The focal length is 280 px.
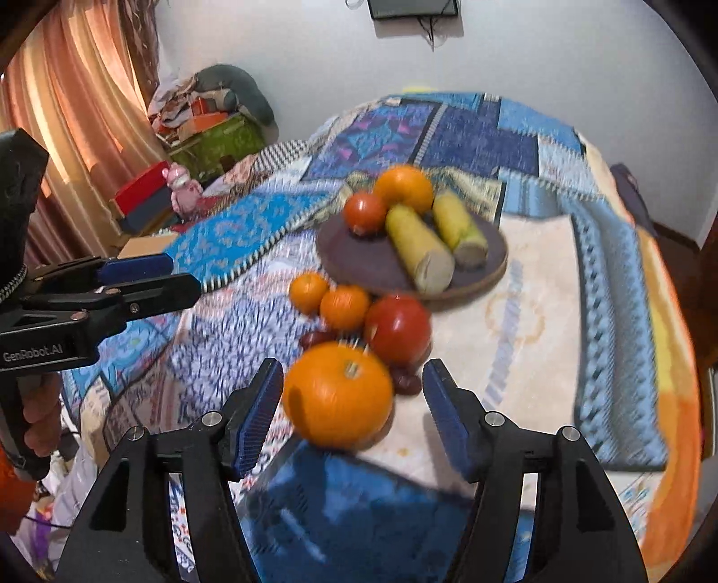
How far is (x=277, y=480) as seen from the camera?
0.131 m

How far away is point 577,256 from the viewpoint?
19.6cm

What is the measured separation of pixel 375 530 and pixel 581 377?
6.61 inches

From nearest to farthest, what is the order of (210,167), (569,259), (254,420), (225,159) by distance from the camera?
(254,420) < (569,259) < (225,159) < (210,167)

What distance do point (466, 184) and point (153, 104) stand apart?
79.69 inches

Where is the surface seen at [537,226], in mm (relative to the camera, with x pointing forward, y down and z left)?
(249, -78, -205)

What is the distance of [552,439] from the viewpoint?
2.41 inches

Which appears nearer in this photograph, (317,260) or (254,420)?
(254,420)

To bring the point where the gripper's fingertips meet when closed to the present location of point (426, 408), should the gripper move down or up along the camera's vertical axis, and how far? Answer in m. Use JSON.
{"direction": "down", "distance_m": 0.034}

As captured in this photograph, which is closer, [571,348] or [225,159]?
[571,348]

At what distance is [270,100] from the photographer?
128.2cm

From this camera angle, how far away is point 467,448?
65mm

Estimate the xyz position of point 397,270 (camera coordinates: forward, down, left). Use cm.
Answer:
(24.9, -2.4, -4.2)

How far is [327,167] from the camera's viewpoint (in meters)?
0.479

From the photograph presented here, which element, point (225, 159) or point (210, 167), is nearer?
point (225, 159)

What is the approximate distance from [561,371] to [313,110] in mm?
1616

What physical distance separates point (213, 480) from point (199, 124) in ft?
5.212

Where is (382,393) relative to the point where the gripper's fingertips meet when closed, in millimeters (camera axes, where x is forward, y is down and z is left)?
(15, 15, -16)

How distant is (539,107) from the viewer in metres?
0.849

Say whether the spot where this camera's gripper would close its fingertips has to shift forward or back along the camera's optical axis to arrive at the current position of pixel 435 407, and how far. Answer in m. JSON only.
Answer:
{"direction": "back", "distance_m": 0.033}

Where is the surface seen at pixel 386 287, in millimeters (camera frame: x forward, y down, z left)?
(220, -8, -28)

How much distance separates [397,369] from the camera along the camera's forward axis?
0.177 m

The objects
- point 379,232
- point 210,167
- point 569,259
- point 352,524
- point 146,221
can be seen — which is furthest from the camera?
point 210,167

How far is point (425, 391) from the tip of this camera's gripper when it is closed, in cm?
3.6

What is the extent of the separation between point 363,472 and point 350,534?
0.039 meters

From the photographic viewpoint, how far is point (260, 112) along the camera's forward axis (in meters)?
1.283

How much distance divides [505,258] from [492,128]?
36.8 cm
